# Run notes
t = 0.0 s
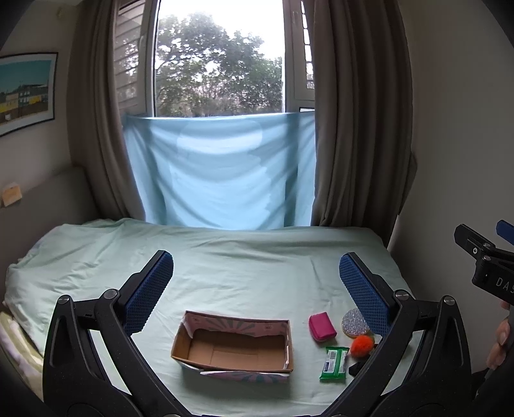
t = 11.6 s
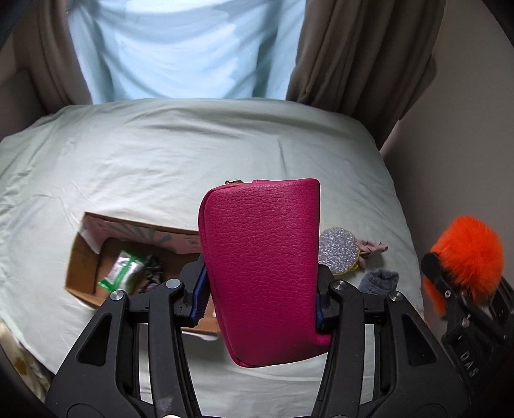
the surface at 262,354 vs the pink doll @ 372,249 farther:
The pink doll @ 372,249
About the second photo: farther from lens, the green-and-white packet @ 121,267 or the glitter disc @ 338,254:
The glitter disc
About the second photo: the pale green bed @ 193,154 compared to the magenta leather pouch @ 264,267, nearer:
The magenta leather pouch
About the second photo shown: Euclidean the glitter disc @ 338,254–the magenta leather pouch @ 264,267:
36.8 centimeters
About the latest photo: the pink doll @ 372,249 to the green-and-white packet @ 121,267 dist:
55.3 centimeters
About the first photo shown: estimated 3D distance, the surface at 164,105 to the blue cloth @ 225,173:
63.8 centimeters
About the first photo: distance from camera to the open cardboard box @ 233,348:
47.1 centimeters
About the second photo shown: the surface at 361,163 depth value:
63.9 centimeters
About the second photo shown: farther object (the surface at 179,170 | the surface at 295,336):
The surface at 179,170
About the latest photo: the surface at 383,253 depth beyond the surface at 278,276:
36.1 centimeters
